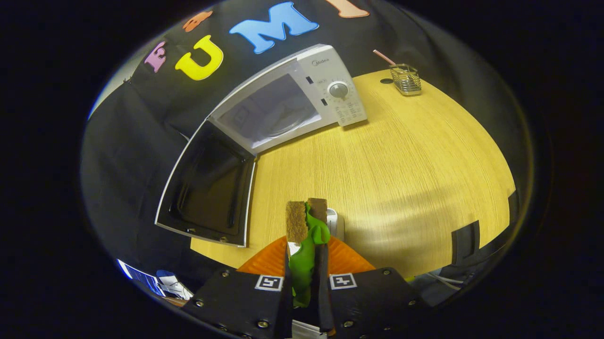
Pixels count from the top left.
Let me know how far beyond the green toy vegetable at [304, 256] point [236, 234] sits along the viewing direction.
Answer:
Approximately 0.243 meters.
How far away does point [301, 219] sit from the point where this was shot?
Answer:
It's roughly 0.117 meters from the lens.
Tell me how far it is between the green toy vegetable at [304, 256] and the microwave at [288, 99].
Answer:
My estimate is 0.390 meters.
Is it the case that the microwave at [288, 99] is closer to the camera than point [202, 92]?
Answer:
yes
